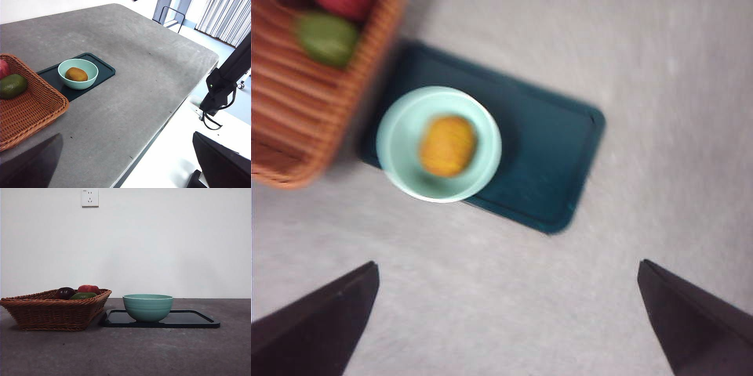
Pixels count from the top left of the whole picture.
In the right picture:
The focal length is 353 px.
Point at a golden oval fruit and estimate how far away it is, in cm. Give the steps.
Location: (328, 40)
Edge pixels: (296, 29), (355, 47)
Size in the image = sqrt((355 - 296)^2 + (47 - 29)^2) = 62 px
Real size ≈ 6.8 cm
Distance from the camera = focal length * real size / size in the image = 353 * 6.8 / 62 = 38.7 cm
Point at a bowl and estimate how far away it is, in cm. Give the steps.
Location: (400, 150)
Edge pixels: (438, 87), (438, 202)
Size in the image = 202 - 87 = 115 px
Real size ≈ 12.4 cm
Distance from the camera = focal length * real size / size in the image = 353 * 12.4 / 115 = 38.1 cm
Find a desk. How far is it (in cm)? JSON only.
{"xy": [658, 94], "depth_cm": 43.1}
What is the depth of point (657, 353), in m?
0.383
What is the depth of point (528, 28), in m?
0.447
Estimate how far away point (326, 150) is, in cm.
36.3
